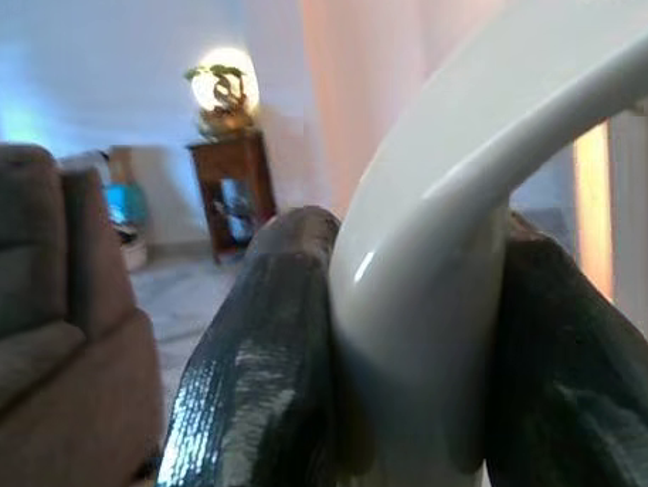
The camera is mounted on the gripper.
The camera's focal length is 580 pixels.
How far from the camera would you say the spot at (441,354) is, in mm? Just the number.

64

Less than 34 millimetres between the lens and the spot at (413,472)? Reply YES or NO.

NO

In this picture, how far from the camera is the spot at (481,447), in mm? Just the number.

74

